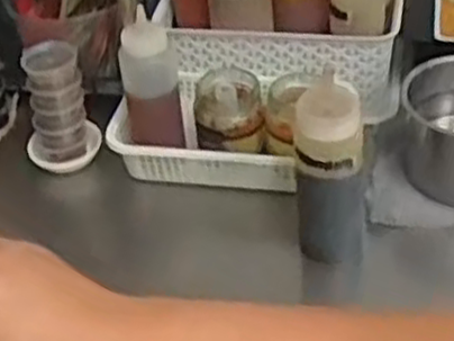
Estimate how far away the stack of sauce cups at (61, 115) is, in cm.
81.3
